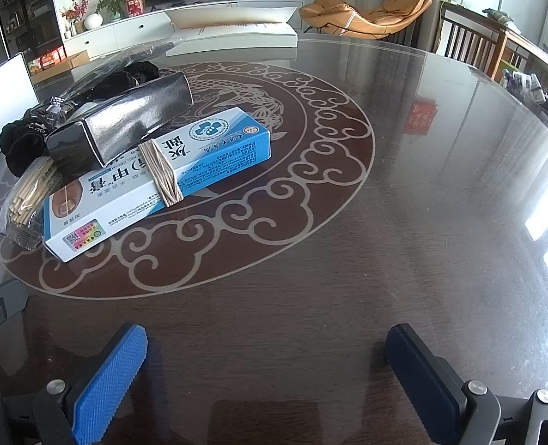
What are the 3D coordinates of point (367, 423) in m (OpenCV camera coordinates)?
(0.039, 0.080, 0.090)

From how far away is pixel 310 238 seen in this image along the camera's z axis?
0.15 metres

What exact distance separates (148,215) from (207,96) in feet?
0.52

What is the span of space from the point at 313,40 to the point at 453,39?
6.600 ft

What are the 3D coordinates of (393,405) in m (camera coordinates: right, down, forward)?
(0.051, 0.075, 0.094)

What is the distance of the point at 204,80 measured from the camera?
0.949ft

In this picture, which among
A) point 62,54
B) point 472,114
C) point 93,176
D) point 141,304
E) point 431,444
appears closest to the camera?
point 431,444

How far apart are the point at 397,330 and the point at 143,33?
2.96m

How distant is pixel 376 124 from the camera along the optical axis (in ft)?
0.76

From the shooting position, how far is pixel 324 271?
13.6 cm

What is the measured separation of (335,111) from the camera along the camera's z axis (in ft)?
0.80

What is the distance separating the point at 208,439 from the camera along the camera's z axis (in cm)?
8.5

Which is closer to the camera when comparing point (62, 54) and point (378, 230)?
point (378, 230)

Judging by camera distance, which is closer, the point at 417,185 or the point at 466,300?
the point at 466,300

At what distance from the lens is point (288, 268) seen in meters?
0.14

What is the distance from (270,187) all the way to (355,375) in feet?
0.38

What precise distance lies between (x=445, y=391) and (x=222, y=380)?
0.272 ft

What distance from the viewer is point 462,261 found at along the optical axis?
14.2cm

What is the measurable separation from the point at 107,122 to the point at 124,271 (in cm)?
8.7

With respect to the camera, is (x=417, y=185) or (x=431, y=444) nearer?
(x=431, y=444)

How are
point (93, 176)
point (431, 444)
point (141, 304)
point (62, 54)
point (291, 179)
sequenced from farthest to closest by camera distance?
point (62, 54) → point (291, 179) → point (93, 176) → point (141, 304) → point (431, 444)

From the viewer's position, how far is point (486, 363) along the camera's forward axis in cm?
10.2

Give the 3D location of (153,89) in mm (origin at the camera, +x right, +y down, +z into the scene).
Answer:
(-81, -93, 168)
